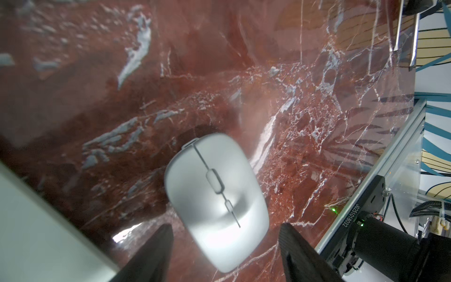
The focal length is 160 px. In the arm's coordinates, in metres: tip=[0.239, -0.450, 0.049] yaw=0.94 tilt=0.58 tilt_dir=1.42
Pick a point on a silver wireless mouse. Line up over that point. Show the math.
Silver wireless mouse: pixel (213, 191)
Where the gripper would land: (220, 223)
Offset right in the image ~ -0.003 m
Offset up in the image ~ 0.021 m
Image right, in the arm's axes = (cos(yaw), sin(yaw)) = (cos(0.94), sin(0.94)) = (0.590, 0.808)
Image up, in the arm's axes = (-sin(yaw), cos(yaw)) = (-0.808, 0.590)
Move = offset right * image right + offset up * image up = -0.003 * (0.590, 0.808) + 0.021 * (-0.808, 0.590) = (-0.019, 0.010) m
Goal = tip + move = (0.239, -0.450) + (-0.019, 0.010) = (0.220, -0.440) m
Length of the move = sqrt((-0.019)**2 + 0.010**2) = 0.021 m
Already lined up (within 0.02 m)? 0.021 >= 0.02, so no
